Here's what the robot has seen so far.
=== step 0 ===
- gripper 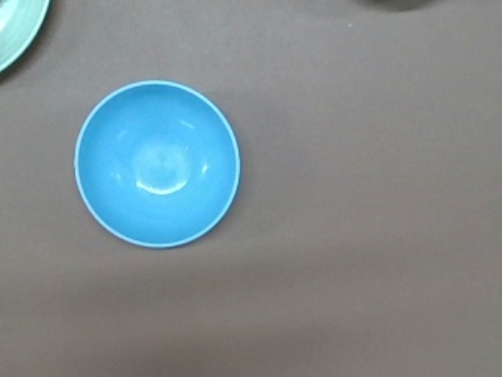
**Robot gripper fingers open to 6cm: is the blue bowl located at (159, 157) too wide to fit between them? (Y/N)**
Y

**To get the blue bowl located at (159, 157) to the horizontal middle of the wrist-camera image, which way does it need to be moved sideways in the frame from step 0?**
right

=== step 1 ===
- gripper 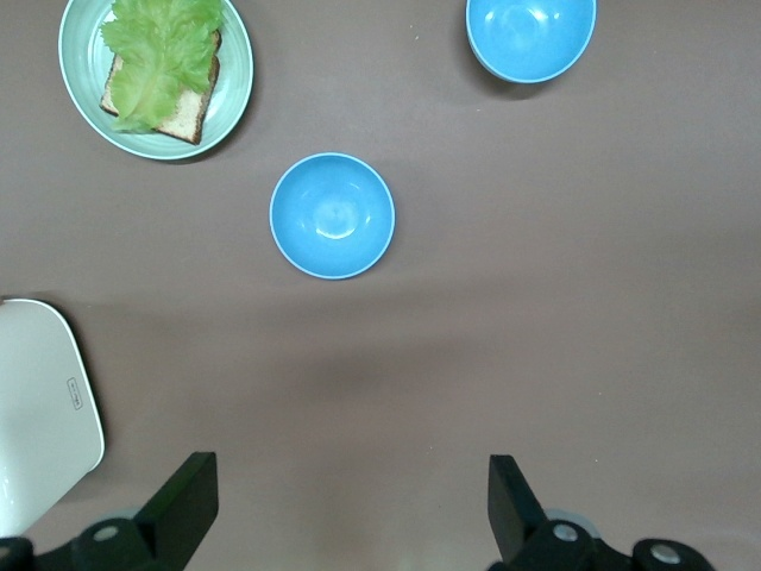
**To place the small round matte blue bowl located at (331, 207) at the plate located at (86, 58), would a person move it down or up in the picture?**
up

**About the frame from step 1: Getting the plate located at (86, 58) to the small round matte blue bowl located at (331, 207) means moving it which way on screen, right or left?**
right

